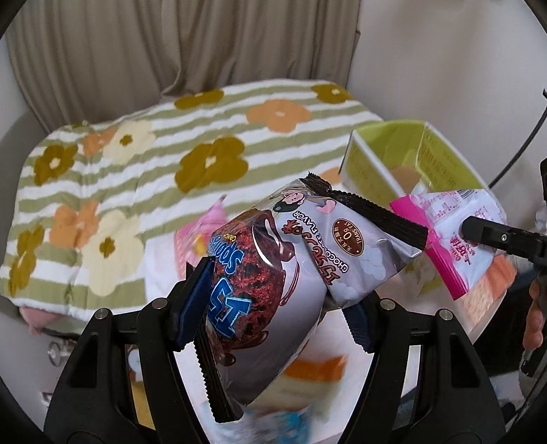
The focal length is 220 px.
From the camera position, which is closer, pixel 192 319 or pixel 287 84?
pixel 192 319

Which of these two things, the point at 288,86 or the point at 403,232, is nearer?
the point at 403,232

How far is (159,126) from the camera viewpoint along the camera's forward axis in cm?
83.1

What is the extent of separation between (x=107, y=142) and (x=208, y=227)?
0.964 meters

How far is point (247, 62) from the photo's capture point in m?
1.022

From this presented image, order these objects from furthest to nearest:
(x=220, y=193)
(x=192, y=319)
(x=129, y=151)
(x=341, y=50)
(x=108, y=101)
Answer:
(x=341, y=50) → (x=108, y=101) → (x=129, y=151) → (x=220, y=193) → (x=192, y=319)

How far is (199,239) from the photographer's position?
0.921 feet

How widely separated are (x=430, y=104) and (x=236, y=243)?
112.6cm

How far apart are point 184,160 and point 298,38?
105.3 cm

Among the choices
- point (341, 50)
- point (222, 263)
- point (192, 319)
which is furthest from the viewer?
point (341, 50)

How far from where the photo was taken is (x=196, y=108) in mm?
910

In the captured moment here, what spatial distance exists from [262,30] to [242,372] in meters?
1.410

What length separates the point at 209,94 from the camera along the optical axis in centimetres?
97.5

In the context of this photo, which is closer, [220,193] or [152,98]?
[220,193]

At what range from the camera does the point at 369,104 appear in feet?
3.606

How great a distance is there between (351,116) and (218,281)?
105.3cm

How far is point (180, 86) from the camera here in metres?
1.004

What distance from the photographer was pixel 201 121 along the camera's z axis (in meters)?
0.863

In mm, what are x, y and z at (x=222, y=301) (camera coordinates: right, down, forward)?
(-23, 36, 91)

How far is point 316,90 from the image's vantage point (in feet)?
3.427

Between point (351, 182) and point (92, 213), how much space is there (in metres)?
0.830

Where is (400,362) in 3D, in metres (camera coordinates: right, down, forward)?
(0.040, 0.046, 0.049)

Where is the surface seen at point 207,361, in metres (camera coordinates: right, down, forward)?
(-0.033, 0.070, 0.087)
